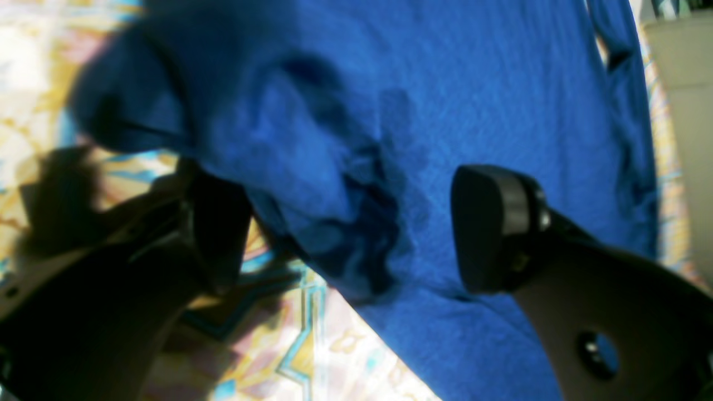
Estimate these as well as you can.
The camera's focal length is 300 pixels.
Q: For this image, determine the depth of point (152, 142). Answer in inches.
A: 3.5 inches from the camera.
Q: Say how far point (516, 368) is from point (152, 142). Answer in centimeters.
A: About 22.4 centimeters apart.
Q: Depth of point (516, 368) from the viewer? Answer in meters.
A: That's 0.189 meters.
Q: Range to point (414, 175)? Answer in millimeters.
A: Point (414, 175) sits about 144 millimeters away.
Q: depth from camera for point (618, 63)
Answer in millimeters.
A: I'd say 333 millimeters.
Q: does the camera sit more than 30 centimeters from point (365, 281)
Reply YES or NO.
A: NO.
